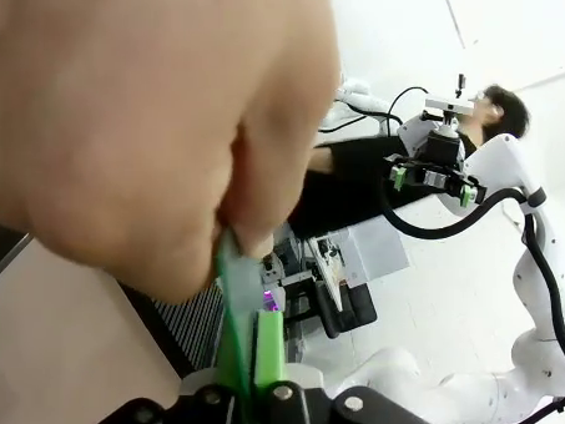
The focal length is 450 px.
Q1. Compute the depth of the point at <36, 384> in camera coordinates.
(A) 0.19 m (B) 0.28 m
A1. (B)

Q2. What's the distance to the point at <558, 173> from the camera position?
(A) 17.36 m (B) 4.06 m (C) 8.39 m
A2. (B)

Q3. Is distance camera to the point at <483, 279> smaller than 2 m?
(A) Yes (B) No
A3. (B)

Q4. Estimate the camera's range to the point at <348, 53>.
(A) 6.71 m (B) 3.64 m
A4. (B)

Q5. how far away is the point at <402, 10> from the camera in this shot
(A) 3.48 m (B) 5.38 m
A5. (A)

